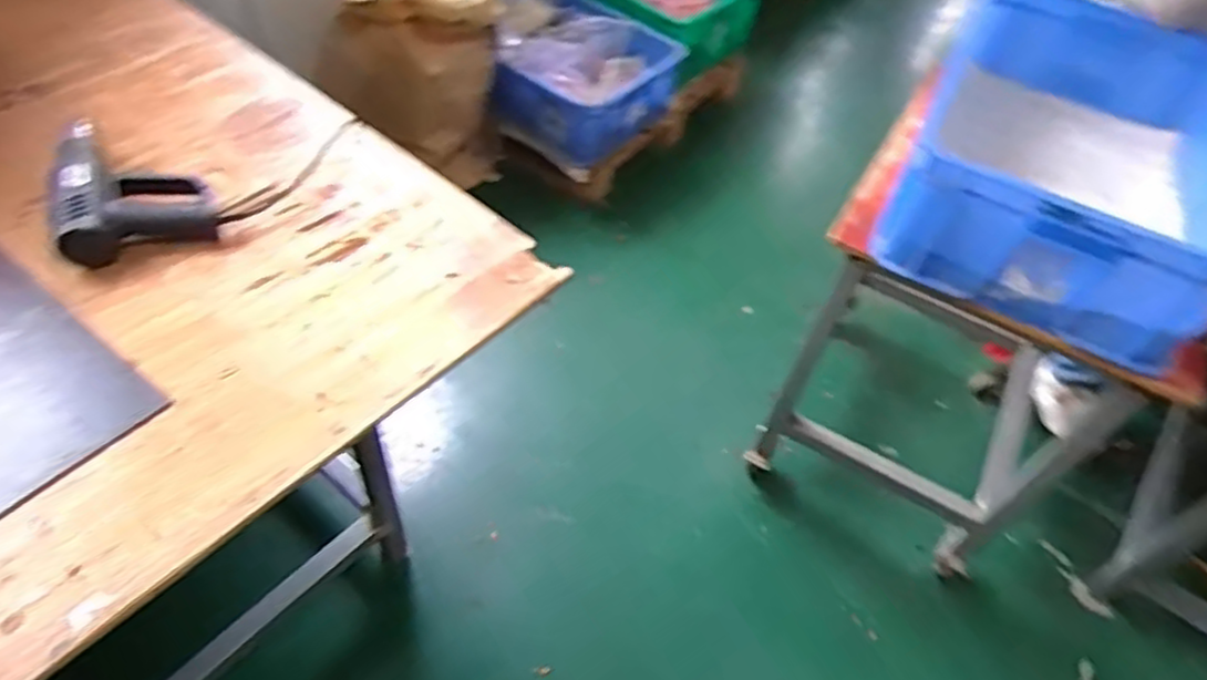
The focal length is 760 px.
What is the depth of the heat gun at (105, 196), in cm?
92.7
